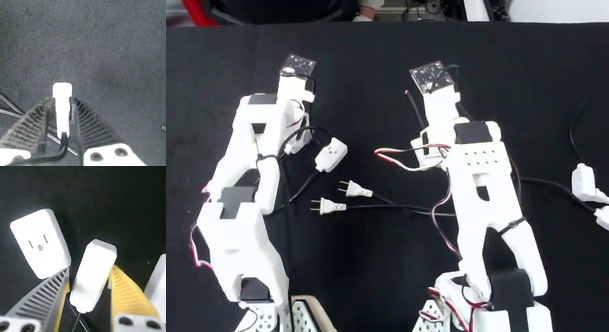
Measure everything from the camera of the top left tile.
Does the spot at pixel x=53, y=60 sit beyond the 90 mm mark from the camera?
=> yes
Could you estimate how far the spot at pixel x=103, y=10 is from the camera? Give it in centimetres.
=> 19.1 cm
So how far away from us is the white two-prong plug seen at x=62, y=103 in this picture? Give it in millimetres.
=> 121 mm
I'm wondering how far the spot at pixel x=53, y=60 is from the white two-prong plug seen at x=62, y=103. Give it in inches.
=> 3.4 in
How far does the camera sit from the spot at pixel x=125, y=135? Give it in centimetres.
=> 21.4 cm
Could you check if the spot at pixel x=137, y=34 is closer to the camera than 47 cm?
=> yes
